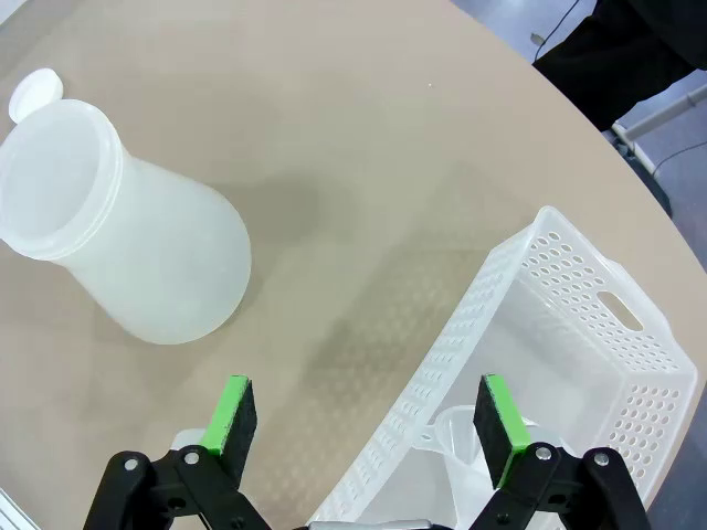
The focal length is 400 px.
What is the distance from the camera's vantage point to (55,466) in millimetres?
208

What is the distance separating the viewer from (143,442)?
0.23 m

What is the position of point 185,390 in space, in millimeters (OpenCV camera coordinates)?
(-112, 80, 238)

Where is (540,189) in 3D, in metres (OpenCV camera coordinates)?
(0.155, -0.066, 0.309)

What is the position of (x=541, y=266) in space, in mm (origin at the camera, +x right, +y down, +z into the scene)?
(133, -1, 268)

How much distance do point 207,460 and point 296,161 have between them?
0.731ft

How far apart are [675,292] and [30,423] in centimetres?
59.6

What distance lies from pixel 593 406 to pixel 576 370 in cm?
4.2

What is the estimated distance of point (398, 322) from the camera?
0.27 meters

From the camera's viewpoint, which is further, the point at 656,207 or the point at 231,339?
the point at 656,207

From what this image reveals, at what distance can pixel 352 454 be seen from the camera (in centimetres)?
25.1

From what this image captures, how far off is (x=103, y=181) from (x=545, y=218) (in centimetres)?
22.4

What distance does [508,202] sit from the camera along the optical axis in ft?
0.98

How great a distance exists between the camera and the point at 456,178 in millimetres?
295

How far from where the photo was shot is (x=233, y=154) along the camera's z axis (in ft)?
0.88

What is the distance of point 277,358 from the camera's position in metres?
0.25

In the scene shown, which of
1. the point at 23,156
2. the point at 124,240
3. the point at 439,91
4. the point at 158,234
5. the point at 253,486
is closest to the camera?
the point at 23,156

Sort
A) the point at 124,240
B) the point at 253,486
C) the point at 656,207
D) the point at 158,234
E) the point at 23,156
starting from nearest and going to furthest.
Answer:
the point at 23,156 → the point at 124,240 → the point at 158,234 → the point at 253,486 → the point at 656,207

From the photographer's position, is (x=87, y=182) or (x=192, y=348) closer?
(x=87, y=182)

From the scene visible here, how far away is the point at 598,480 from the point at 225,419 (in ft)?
0.33

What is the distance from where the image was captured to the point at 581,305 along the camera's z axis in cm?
27.1

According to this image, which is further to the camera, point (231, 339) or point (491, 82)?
point (491, 82)

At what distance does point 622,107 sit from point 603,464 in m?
0.92
